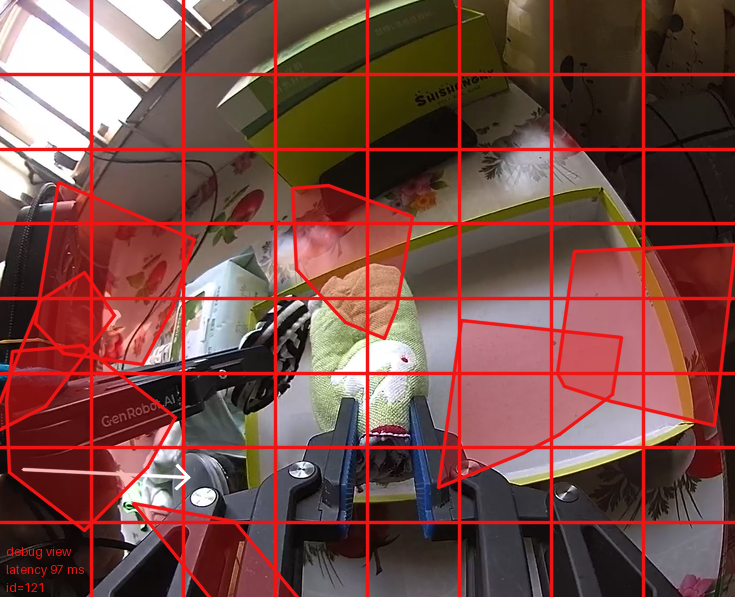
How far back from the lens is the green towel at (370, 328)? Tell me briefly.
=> Somewhere near 5.8in.
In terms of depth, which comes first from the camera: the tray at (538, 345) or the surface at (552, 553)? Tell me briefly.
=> The surface at (552, 553), by the look of it.
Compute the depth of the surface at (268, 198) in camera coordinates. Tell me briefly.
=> It's about 15.6in away.
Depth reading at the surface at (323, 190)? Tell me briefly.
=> 12.9in from the camera.
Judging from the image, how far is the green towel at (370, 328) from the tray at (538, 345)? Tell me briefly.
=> 4.1in
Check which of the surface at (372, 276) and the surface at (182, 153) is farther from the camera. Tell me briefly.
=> The surface at (182, 153) lies farther out.
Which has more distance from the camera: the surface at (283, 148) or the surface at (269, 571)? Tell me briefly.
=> The surface at (283, 148) is farther.
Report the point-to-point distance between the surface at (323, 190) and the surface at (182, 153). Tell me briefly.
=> About 13.1in.
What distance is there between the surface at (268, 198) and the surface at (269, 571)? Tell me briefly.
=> Estimated: 16.3in.
